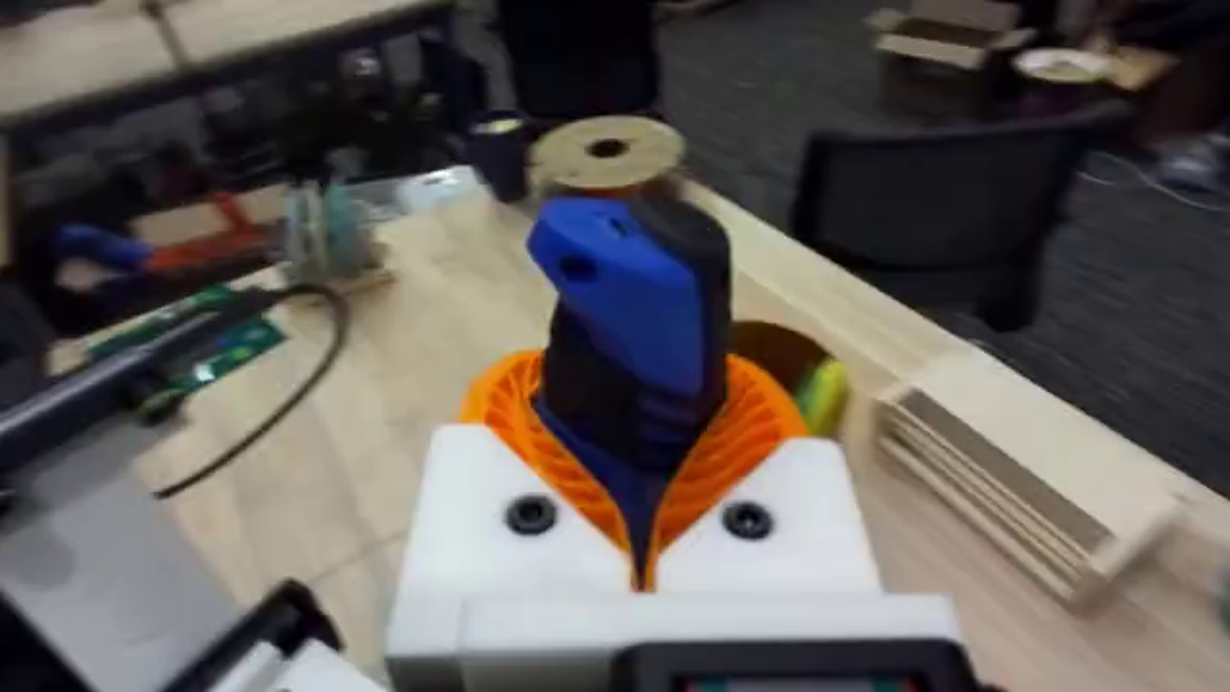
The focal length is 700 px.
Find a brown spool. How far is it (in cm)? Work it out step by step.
Pixel: (608, 154)
Endpoints: (533, 156), (681, 156)
Size in pixels = 681 - 533 = 148 px
Real size ≈ 21.4 cm
Distance = focal length * real size / size in pixels = 700 * 21.4 / 148 = 101.2 cm
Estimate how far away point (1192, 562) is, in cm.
51.6
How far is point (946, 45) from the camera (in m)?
2.920
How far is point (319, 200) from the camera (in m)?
0.854
